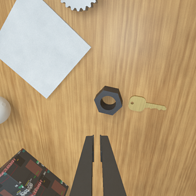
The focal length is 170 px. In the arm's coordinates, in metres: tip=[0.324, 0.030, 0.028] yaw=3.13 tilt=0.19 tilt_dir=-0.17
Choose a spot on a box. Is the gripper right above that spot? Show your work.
Box: pixel (23, 179)
Where the gripper would land: (110, 92)
Error right in the picture ~ -0.130 m
Error up in the picture ~ -0.141 m
Picture right, in the arm's axes = (cos(yaw), sin(yaw)) = (cos(3.13), sin(3.13)) = (-1.000, 0.012)
Picture up, in the arm's axes = (-sin(yaw), cos(yaw)) = (-0.012, -1.000)
Move = error right * picture right + error up * picture up = -0.130 * (-1.000, 0.012) + (-0.141) * (-0.012, -1.000) = (0.132, 0.139) m
Target = tip + move = (0.324, 0.030) + (0.132, 0.139) = (0.456, 0.169) m
Distance to move = sqrt(0.132**2 + 0.139**2) = 0.192 m
Lined up (within 0.02 m)? 0.192 >= 0.02, so no
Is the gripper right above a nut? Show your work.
Nut: pixel (108, 107)
Where the gripper would land: (110, 92)
Error right in the picture ~ -0.001 m
Error up in the picture ~ -0.019 m
Picture right, in the arm's axes = (cos(yaw), sin(yaw)) = (cos(3.13), sin(3.13)) = (-1.000, 0.012)
Picture up, in the arm's axes = (-sin(yaw), cos(yaw)) = (-0.012, -1.000)
Move = error right * picture right + error up * picture up = -0.001 * (-1.000, 0.012) + (-0.019) * (-0.012, -1.000) = (0.001, 0.019) m
Target = tip + move = (0.324, 0.030) + (0.001, 0.019) = (0.325, 0.049) m
Distance to move = sqrt(0.001**2 + 0.019**2) = 0.019 m
Lined up (within 0.02 m)? 0.019 < 0.02, so yes
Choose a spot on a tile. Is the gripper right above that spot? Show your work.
Tile: pixel (39, 45)
Where the gripper would land: (110, 92)
Error right in the picture ~ -0.090 m
Error up in the picture ~ 0.060 m
Picture right, in the arm's axes = (cos(yaw), sin(yaw)) = (cos(3.13), sin(3.13)) = (-1.000, 0.012)
Picture up, in the arm's axes = (-sin(yaw), cos(yaw)) = (-0.012, -1.000)
Move = error right * picture right + error up * picture up = -0.090 * (-1.000, 0.012) + 0.060 * (-0.012, -1.000) = (0.089, -0.061) m
Target = tip + move = (0.324, 0.030) + (0.089, -0.061) = (0.413, -0.031) m
Distance to move = sqrt(0.089**2 + (-0.061)**2) = 0.108 m
Lined up (within 0.02 m)? 0.108 >= 0.02, so no
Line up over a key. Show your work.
Key: pixel (142, 104)
Where the gripper would land: (110, 92)
Error right in the picture ~ 0.044 m
Error up in the picture ~ -0.013 m
Picture right, in the arm's axes = (cos(yaw), sin(yaw)) = (cos(3.13), sin(3.13)) = (-1.000, 0.012)
Picture up, in the arm's axes = (-sin(yaw), cos(yaw)) = (-0.012, -1.000)
Move = error right * picture right + error up * picture up = 0.044 * (-1.000, 0.012) + (-0.013) * (-0.012, -1.000) = (-0.044, 0.014) m
Target = tip + move = (0.324, 0.030) + (-0.044, 0.014) = (0.280, 0.044) m
Distance to move = sqrt((-0.044)**2 + 0.014**2) = 0.046 m
Lined up before moving (within 0.02 m)? 0.046 >= 0.02, so no
